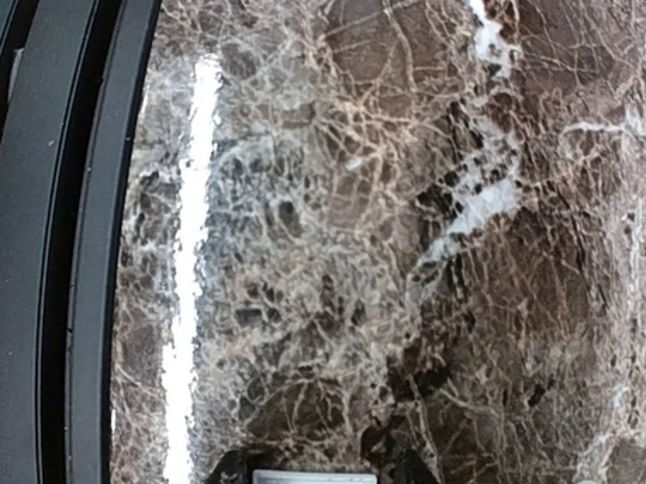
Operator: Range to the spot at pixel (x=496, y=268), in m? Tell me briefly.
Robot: Estimated at 0.103m.
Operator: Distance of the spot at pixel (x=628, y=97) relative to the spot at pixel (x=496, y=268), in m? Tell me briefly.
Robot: Roughly 0.062m in a straight line.
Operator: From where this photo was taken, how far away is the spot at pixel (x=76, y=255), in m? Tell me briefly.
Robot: 0.103m or so.
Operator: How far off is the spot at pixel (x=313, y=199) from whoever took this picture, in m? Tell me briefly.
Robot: 0.104m, roughly.
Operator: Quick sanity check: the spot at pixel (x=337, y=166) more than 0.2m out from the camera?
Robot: No
